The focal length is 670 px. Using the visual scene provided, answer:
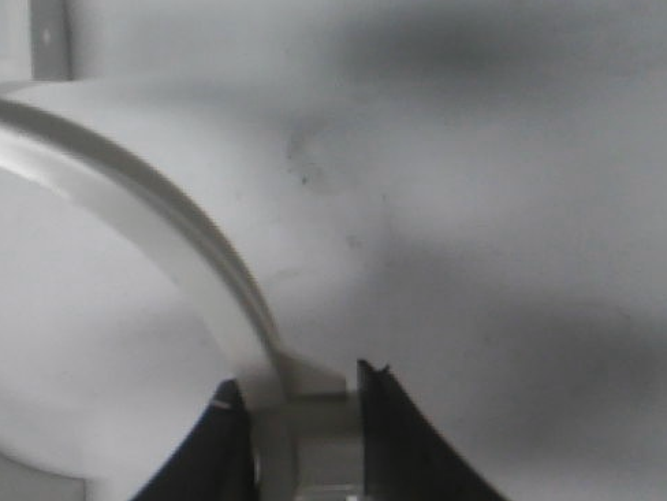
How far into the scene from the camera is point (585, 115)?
168mm

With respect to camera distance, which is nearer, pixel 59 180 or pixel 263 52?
pixel 59 180

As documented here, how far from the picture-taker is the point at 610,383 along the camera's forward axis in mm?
181

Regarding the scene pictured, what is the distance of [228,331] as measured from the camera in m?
0.100

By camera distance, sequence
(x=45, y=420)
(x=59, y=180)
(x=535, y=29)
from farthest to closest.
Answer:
(x=45, y=420) → (x=535, y=29) → (x=59, y=180)

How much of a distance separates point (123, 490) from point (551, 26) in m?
0.166

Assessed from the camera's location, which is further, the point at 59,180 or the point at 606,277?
the point at 606,277

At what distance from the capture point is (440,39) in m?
0.166

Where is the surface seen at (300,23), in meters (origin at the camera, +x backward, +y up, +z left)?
(-0.166, 0.056, 0.008)

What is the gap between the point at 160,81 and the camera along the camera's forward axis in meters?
0.168

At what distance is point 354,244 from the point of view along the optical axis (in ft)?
0.574

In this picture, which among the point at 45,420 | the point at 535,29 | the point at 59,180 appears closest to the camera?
the point at 59,180

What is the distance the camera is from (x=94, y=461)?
18.7cm

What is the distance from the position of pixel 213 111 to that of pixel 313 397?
0.294ft

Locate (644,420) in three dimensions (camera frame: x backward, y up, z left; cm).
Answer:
(-18.3, -4.4, -8.1)

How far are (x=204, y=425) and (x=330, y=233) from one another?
0.087m

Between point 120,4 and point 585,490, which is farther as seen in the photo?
point 585,490

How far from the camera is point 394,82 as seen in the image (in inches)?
6.61

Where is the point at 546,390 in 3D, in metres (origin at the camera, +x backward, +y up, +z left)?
(-0.182, -0.037, -0.056)

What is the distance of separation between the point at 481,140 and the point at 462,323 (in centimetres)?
4.7

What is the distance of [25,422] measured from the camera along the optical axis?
0.606 feet

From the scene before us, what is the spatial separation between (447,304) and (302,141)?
5.7cm

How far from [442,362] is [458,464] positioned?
0.317 ft
